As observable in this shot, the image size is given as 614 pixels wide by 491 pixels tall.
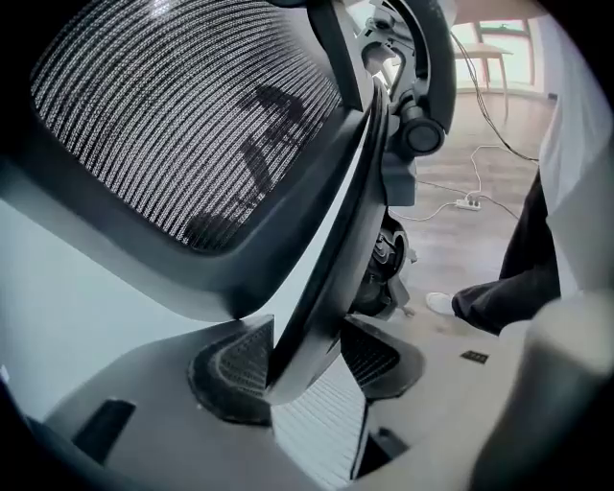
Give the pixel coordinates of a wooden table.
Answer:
[493,53]

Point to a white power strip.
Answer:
[466, 202]

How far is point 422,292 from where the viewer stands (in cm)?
80.7

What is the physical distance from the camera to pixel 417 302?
799 mm

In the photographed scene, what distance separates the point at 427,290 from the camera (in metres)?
0.791
